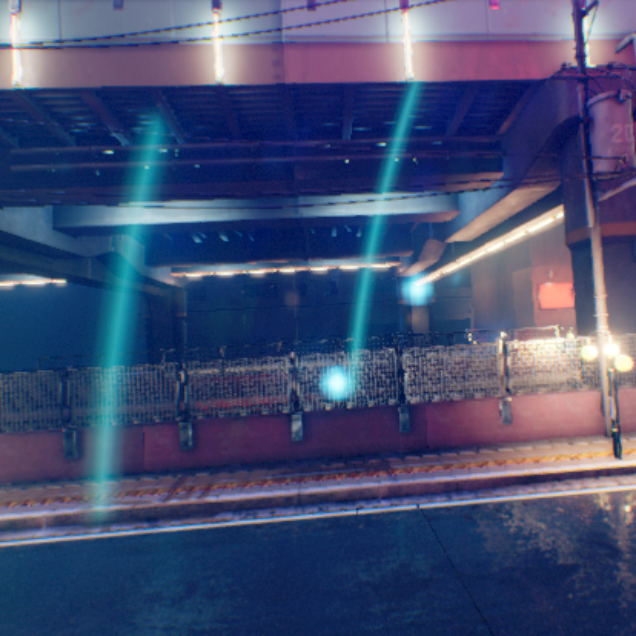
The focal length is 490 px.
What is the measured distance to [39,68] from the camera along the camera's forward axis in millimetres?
13160

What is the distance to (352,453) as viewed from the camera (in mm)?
10623

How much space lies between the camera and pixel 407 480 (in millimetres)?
8685

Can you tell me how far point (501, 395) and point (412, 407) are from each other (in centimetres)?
196

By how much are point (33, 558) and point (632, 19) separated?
60.3 feet

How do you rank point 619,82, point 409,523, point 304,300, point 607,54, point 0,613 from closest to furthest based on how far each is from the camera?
point 0,613
point 409,523
point 619,82
point 607,54
point 304,300

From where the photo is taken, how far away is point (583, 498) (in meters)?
7.62

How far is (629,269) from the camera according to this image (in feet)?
39.9

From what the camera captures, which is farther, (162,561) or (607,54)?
(607,54)

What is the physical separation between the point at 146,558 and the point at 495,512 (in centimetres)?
507

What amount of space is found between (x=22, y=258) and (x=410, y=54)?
18.2m

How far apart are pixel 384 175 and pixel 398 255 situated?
60.8ft

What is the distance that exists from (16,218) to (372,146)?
13.5 metres

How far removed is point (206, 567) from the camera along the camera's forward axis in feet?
21.4

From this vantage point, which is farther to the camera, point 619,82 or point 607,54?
point 607,54

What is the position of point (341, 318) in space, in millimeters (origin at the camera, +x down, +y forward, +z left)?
(45, 54287, -2861)

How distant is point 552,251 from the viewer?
29401 millimetres

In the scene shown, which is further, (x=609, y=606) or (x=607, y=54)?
(x=607, y=54)

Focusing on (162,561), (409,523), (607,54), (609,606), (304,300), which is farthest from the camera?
(304,300)

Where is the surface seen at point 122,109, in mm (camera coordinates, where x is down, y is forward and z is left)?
(-6062, 14760, 5607)

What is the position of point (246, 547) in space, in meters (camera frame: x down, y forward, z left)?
(3.19, 7.01, 0.96)

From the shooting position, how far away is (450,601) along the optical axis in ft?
16.9

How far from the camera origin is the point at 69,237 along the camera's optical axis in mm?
23322
